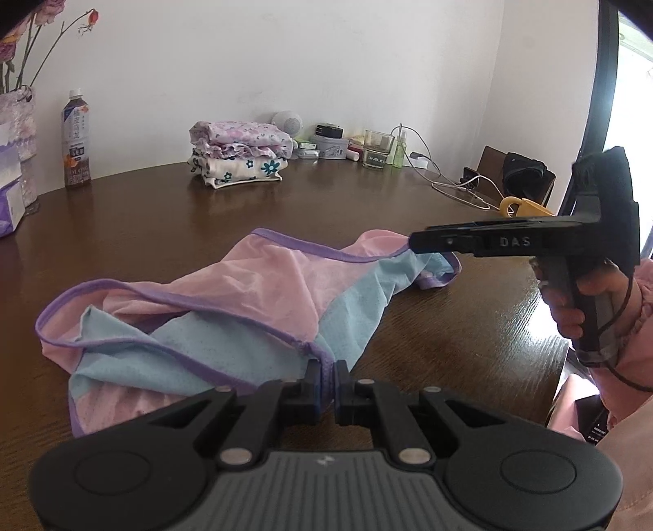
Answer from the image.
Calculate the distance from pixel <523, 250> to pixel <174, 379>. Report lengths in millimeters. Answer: 227mm.
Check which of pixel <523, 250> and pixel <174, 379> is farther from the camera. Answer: Pixel <523, 250>.
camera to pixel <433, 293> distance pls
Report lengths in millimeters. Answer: 312mm.
